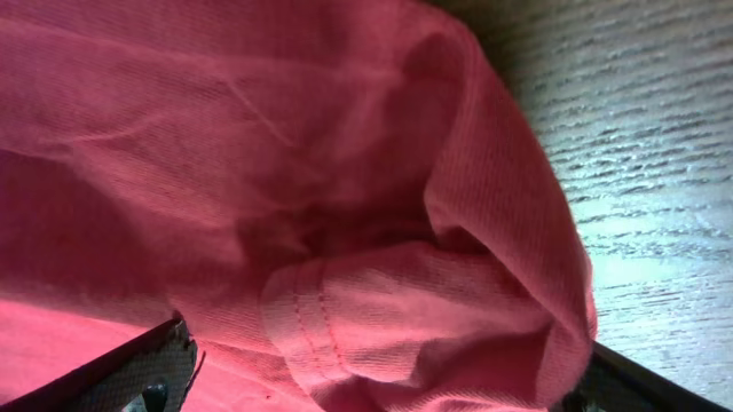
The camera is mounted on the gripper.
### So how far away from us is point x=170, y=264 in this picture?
10.0 centimeters

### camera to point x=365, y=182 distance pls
8.4 centimeters

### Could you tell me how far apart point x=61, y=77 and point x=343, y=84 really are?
6.0 centimeters

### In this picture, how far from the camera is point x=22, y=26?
7.3 centimeters

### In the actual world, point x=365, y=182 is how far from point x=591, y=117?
4.8 centimeters

